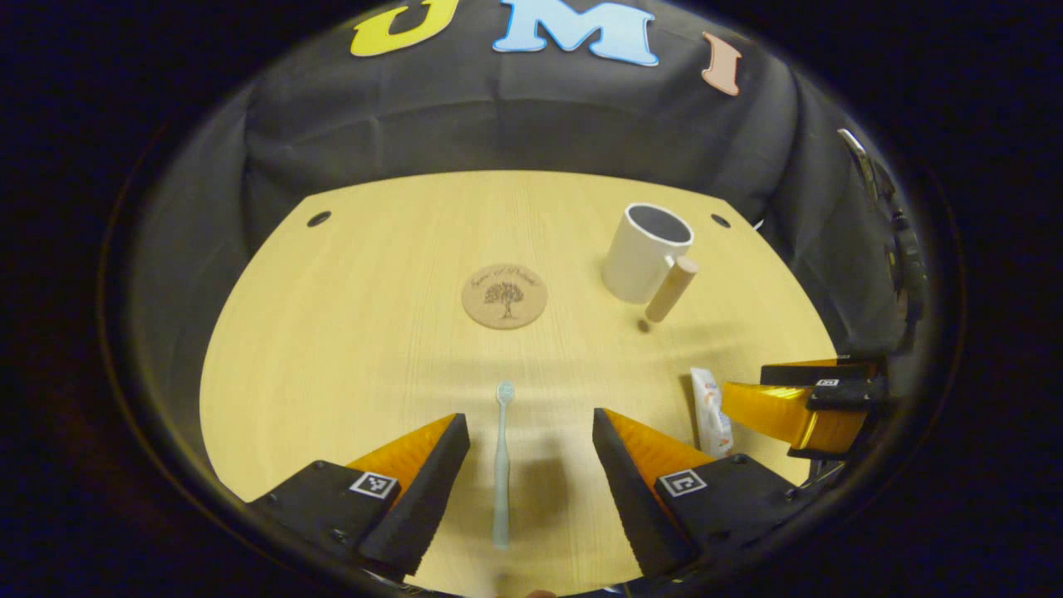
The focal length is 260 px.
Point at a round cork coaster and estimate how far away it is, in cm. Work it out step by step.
Pixel: (503, 291)
Edge pixels: (462, 296), (546, 296)
Size in the image = 546 - 462 = 84 px
True size ≈ 9.0 cm
Distance = focal length · true size / size in the image = 260 · 9.0 / 84 = 27.9 cm
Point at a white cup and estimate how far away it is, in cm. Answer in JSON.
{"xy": [648, 271], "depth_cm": 25.0}
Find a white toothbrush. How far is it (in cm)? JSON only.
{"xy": [503, 393], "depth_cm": 21.7}
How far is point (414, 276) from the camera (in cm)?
29.0
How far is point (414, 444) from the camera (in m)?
0.100
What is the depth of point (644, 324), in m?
0.274
